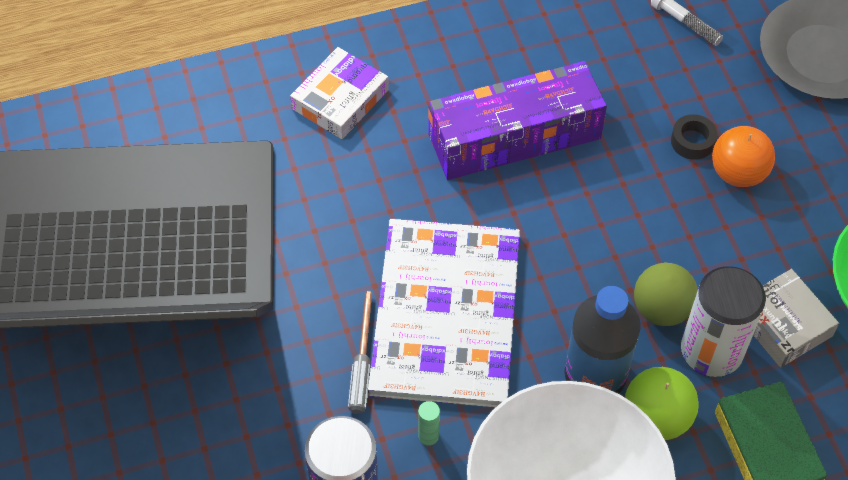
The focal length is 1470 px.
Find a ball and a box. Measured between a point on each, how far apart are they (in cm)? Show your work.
Ball: at (665, 294), depth ≈ 151.2 cm
Box: at (792, 319), depth ≈ 153.3 cm
Offset in the image plane ≈ 13.8 cm
Depth offset = 153.3 − 151.2 = 2.1 cm
Distance = √(offset in the image plane² + depth offset²) = √(13.8² + 2.1²) = 14.0 cm
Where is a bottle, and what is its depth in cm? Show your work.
Pixel: (603, 340)
Opposite edges: (572, 328), (635, 344)
Apparent size = √((635 − 572)² + (344 − 328)²) = 65 px
Real size ≈ 6.3 cm
Distance = focal length × real size / apparent size = 1470 × 6.3 / 65 = 142.5 cm
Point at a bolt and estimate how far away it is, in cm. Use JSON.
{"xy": [688, 20], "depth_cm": 176.3}
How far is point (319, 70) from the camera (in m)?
1.71
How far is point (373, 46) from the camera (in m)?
1.76
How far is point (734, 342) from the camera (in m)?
1.46
